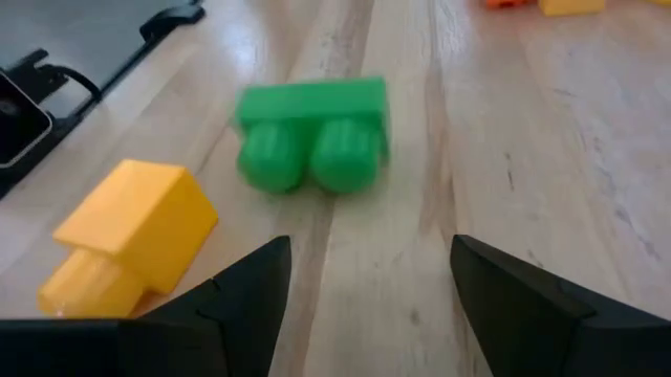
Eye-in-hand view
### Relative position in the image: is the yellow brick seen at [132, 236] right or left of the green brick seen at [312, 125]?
Left

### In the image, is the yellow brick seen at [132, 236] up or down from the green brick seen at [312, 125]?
Down

